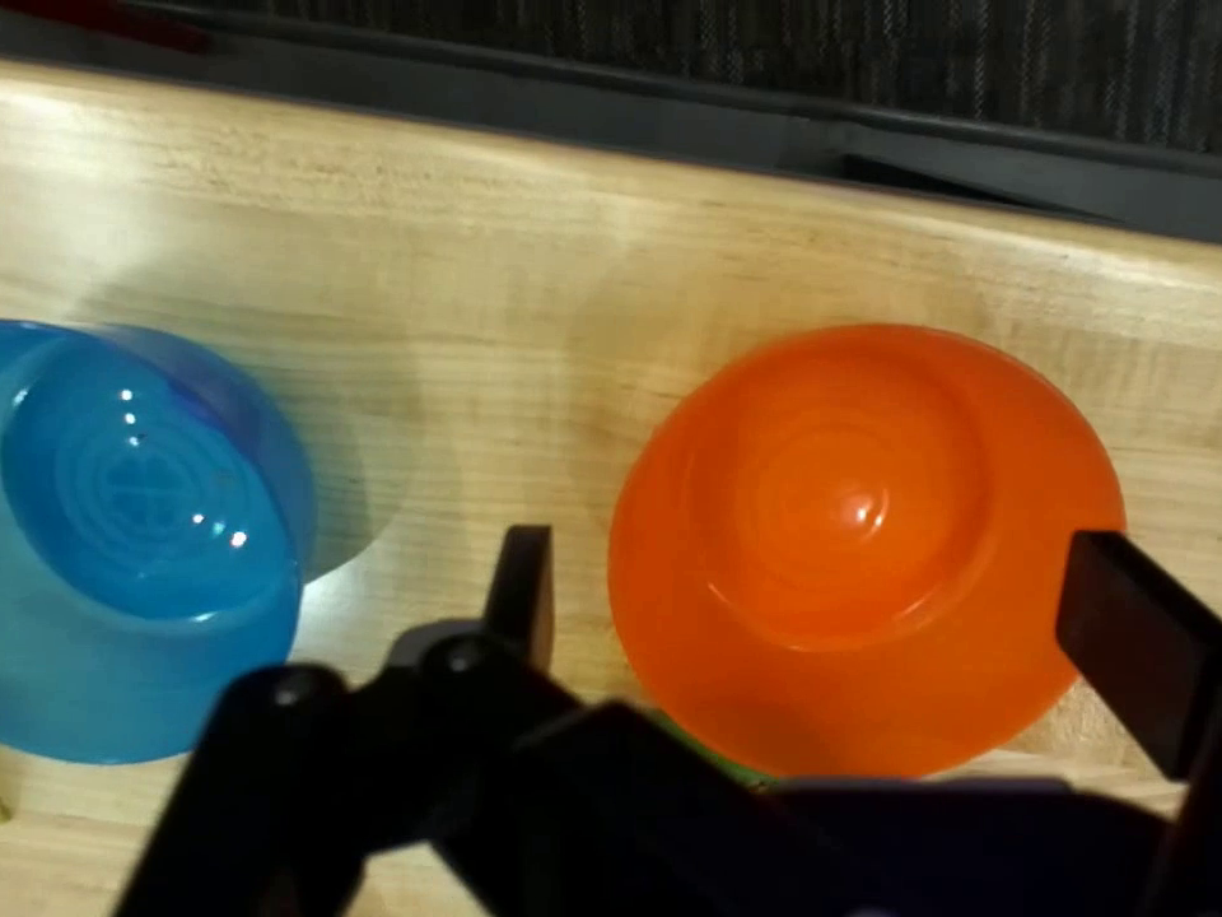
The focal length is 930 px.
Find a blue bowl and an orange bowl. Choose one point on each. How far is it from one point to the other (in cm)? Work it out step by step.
Blue bowl: at (140, 484), depth ≈ 26.5 cm
Orange bowl: at (840, 510), depth ≈ 26.3 cm
Offset in the image plane ≈ 19.8 cm
Depth offset = 26.5 − 26.3 = 0.2 cm
Straight-line distance = √(offset in the image plane² + depth offset²) = √(19.8² + 0.2²) = 19.8 cm
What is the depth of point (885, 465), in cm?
25.8
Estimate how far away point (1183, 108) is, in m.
1.13
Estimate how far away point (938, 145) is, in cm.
110.0
